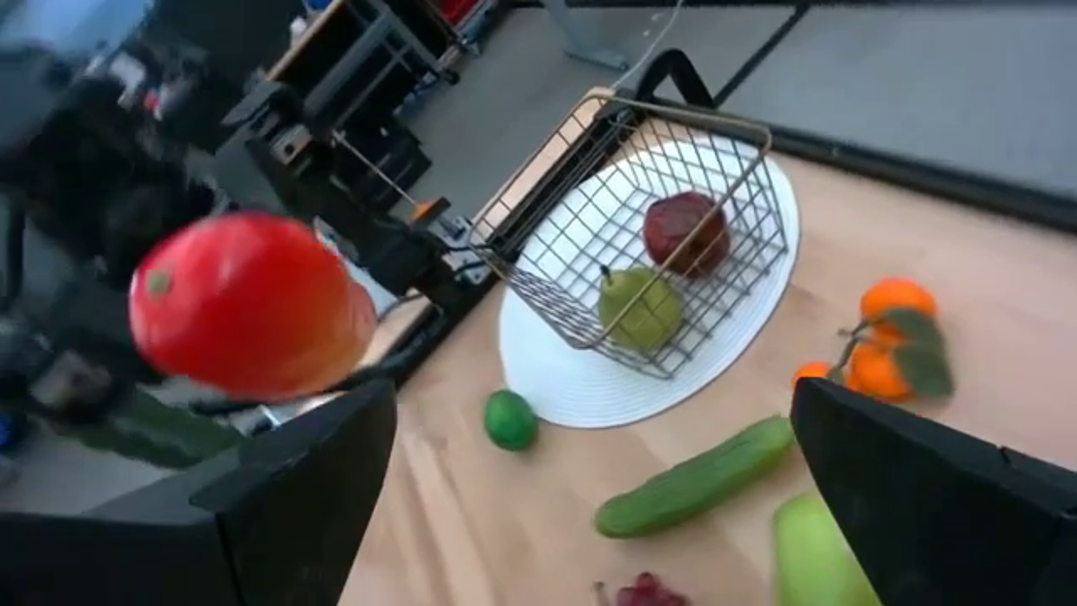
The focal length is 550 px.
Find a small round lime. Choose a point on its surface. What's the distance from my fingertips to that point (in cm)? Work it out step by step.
Where the fingertips would meet: at (593, 399), depth ≈ 10.9 cm
Small round lime: at (510, 419), depth ≈ 53.8 cm
Forward = object depth − fingertip depth = 53.8 − 10.9 = 42.9 cm
Right of the fingertips ≈ -4.0 cm
Down from the fingertips ≈ 9.4 cm
Straight-line distance = √(forward² + right² + down²) = √(42.9² + (-4.0)² + 9.4²) = 44.1 cm
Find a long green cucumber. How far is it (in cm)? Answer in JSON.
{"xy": [694, 477], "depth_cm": 39.3}
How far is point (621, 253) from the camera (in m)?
0.619
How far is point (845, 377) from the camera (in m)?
0.362
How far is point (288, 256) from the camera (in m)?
0.173
